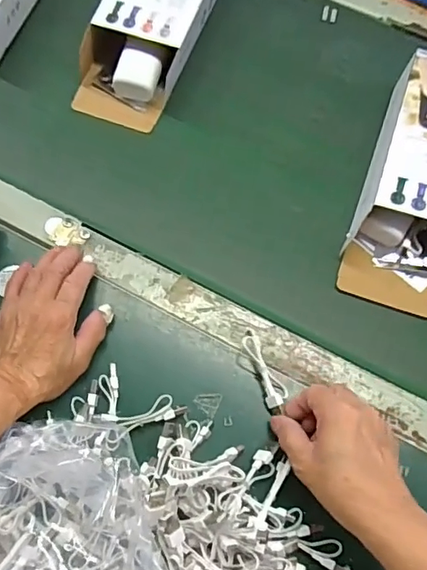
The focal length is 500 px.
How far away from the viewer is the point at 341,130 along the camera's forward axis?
572 millimetres

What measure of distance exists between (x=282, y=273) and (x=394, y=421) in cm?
18.9

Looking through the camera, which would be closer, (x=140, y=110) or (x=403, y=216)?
(x=403, y=216)

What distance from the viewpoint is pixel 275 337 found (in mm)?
462

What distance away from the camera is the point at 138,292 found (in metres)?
0.472

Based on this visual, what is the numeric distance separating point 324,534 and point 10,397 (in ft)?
0.880

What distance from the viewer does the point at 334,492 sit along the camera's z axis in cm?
32.8

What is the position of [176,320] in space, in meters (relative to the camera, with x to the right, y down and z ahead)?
(-0.034, 0.034, 0.457)

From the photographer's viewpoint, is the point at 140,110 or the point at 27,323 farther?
the point at 140,110

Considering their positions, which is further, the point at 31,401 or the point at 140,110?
the point at 140,110

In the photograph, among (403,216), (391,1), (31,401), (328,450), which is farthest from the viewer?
(391,1)

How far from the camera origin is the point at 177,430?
39.5 cm

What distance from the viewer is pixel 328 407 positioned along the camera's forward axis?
0.363 metres

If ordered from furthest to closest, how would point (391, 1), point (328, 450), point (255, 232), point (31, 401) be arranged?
point (391, 1), point (255, 232), point (31, 401), point (328, 450)

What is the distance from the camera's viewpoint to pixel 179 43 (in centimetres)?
55.1

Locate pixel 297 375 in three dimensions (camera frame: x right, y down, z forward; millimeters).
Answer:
(74, 83, 446)

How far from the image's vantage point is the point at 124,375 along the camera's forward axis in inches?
16.85

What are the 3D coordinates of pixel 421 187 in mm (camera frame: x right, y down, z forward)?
(186, -83, 487)

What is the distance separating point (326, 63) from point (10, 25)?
350 millimetres

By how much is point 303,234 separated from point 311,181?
0.055 m

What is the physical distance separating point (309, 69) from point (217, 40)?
10.9 centimetres

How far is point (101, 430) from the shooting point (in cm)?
40.1

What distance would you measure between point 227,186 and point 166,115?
0.341ft
